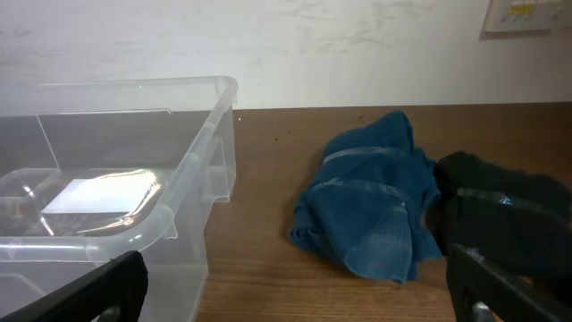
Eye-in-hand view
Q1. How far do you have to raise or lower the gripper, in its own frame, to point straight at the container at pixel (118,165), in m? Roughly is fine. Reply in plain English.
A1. The gripper's vertical error to the container at pixel (118,165), expressed in its own frame, is 0.12 m down.

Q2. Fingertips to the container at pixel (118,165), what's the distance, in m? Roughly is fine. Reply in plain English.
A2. The Euclidean distance from the gripper fingertips to the container at pixel (118,165) is 0.43 m.

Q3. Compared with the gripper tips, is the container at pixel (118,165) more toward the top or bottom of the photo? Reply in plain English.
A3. The container at pixel (118,165) is closer to the top edge than the gripper tips.

